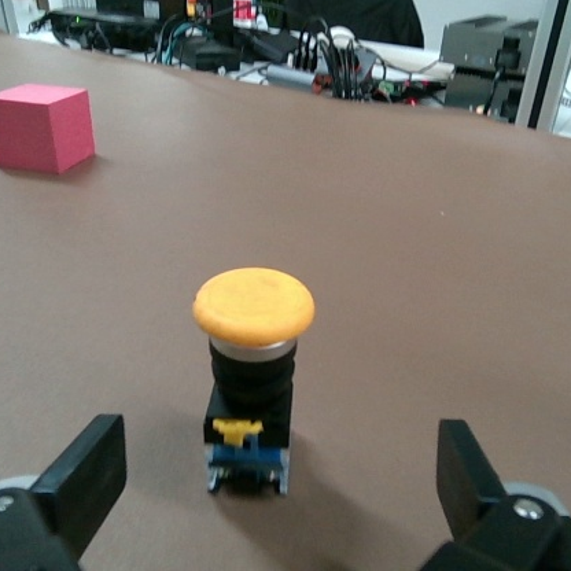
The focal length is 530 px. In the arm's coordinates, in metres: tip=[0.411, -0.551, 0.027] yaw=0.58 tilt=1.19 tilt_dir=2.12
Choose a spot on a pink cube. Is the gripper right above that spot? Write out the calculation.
Pink cube: pixel (39, 124)
Spot straight below the gripper: (278, 526)
Error right in the picture ≈ -0.212 m
Error up in the picture ≈ 0.305 m
Picture right, in the arm's axes = (cos(yaw), sin(yaw)) = (cos(0.58), sin(0.58)) = (0.836, 0.548)
Picture up, in the arm's axes = (-sin(yaw), cos(yaw)) = (-0.548, 0.836)
Move = error right × picture right + error up × picture up = -0.212 × (0.836, 0.548) + 0.305 × (-0.548, 0.836) = (-0.344, 0.139) m
New position = tip + move = (0.411, -0.551) + (-0.344, 0.139) = (0.067, -0.412) m
Length of the move = √((-0.344)² + 0.139²) = 0.371 m
Lined up (within 0.02 m)? 0.371 ≥ 0.02, so no
